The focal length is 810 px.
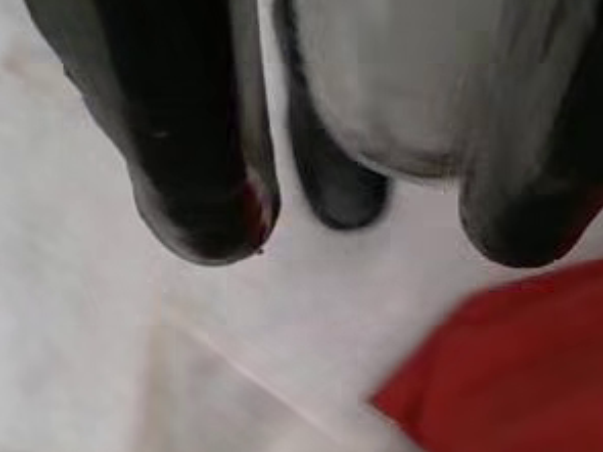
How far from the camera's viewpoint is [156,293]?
60.2cm

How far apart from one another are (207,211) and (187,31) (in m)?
0.03

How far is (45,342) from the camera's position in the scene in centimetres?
59.4

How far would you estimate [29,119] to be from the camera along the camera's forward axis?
606 millimetres

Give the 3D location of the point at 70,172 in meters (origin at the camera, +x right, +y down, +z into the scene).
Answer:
(-0.166, -0.037, 0.605)

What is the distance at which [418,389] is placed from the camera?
0.57 metres

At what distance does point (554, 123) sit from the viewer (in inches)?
2.79

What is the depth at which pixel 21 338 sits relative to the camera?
593 mm

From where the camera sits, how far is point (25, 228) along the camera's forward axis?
0.60m

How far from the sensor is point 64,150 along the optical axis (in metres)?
0.61

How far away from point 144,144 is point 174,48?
0.01m

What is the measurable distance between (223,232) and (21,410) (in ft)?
1.80

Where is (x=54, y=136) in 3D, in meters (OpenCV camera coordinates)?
(-0.177, -0.064, 0.606)

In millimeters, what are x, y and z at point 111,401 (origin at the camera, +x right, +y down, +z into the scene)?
(-138, 128, 594)

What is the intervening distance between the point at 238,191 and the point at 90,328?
539mm

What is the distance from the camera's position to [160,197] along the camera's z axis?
0.267 feet

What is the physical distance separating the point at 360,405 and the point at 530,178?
55.0 centimetres

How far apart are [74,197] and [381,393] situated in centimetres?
26.5
